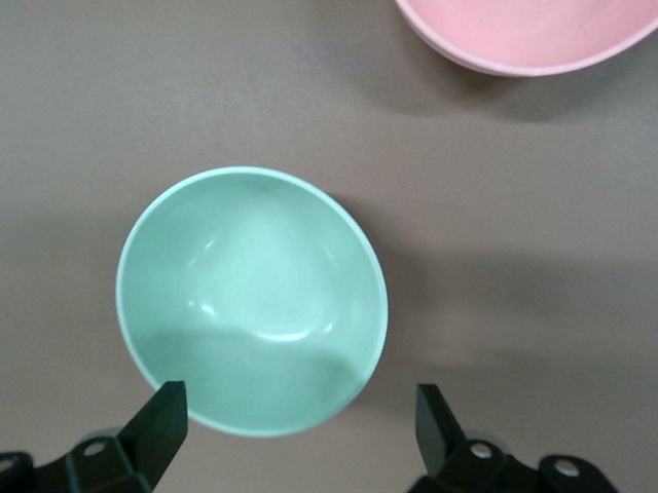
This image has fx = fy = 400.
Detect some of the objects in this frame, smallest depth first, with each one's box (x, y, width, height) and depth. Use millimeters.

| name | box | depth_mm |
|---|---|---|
| pink bowl | [396, 0, 262, 76] | 195 |
| mint green bowl | [116, 167, 272, 270] | 240 |

